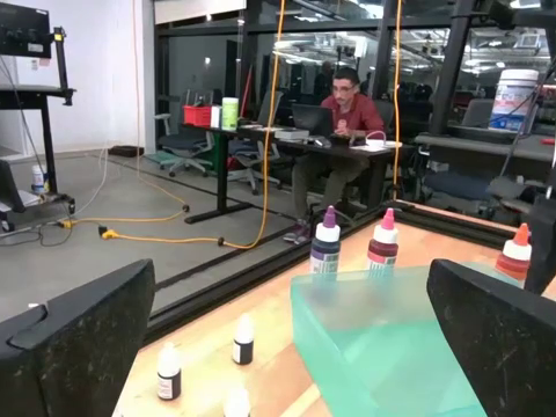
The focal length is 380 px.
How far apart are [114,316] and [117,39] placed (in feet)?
15.452

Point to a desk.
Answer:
(270, 146)

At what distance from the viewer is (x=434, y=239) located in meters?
0.795

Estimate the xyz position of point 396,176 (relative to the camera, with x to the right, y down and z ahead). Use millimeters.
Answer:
(718, -193, 2312)

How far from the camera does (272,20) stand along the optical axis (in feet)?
11.970

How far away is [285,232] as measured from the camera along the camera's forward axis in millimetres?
2793

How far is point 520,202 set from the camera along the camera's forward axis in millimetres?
345

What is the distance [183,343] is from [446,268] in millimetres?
322

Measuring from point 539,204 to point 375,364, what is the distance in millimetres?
201

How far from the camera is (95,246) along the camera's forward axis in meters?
2.283

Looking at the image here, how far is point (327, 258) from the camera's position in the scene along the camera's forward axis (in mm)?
447

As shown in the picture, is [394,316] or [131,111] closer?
[394,316]

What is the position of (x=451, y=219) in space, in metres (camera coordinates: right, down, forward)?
(0.402, 0.026, 0.887)

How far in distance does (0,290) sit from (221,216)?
159.1 centimetres

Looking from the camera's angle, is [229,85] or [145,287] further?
[229,85]

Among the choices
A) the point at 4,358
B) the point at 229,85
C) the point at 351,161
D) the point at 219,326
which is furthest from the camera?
the point at 229,85

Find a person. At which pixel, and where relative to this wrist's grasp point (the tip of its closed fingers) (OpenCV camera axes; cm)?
(344, 110), offset (42.7, -65.9, 236.8)

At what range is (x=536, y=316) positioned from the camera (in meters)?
0.072

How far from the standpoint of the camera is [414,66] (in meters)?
3.179
